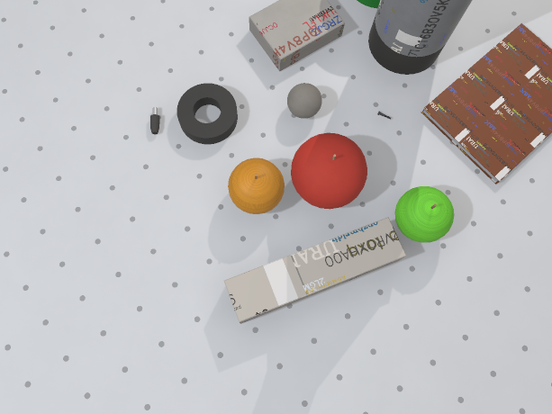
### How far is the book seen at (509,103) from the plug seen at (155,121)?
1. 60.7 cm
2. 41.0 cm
2

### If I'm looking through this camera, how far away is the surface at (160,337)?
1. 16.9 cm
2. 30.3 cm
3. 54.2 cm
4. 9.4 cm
3

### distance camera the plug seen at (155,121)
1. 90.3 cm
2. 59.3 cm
2

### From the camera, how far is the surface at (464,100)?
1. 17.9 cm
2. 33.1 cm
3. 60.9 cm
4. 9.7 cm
3

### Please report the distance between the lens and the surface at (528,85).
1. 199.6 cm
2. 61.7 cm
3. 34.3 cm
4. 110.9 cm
2

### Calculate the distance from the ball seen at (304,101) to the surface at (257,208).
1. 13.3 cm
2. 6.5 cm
1

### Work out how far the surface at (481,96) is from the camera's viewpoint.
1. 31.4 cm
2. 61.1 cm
2

